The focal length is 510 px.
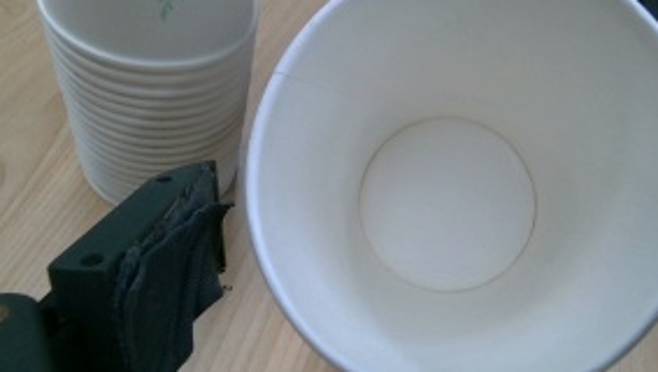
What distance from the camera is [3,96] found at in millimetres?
259

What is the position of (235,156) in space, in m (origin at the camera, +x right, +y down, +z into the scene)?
(-0.043, -0.014, 0.245)

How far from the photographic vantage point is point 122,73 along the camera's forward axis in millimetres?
167

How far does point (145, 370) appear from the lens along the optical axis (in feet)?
0.243

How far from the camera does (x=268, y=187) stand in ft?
0.286

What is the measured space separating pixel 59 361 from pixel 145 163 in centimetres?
14.9

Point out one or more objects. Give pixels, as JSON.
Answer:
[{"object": "empty cup", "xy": [466, 194]}]

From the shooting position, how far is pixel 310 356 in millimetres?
218

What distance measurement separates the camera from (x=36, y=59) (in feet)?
0.904

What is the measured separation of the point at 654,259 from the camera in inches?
3.01

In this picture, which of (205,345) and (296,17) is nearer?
(205,345)

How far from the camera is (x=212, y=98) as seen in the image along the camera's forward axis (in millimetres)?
188

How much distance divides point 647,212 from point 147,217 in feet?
0.261

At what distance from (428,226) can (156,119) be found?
0.117 meters

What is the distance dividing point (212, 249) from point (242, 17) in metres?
0.110

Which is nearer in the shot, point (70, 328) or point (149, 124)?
point (70, 328)

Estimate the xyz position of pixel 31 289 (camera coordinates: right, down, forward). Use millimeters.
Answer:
(-117, 41, 211)

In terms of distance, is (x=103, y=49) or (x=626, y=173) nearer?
(x=626, y=173)
